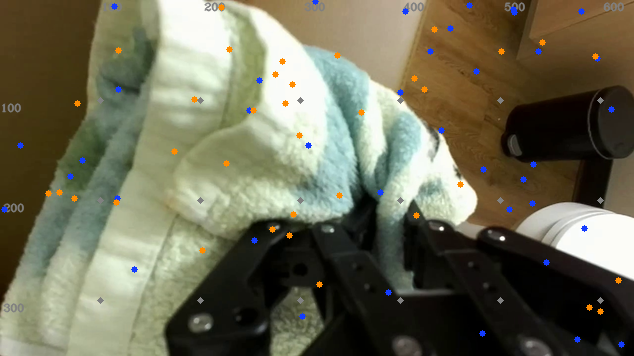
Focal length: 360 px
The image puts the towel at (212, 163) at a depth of 13 centimetres.
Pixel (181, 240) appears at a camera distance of 13 centimetres.
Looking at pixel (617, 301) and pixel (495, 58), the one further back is pixel (495, 58).
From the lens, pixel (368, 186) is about 15 centimetres away.
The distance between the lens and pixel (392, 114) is 15 centimetres.
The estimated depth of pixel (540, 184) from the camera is 130 centimetres.
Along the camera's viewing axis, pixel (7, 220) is 31 centimetres out.
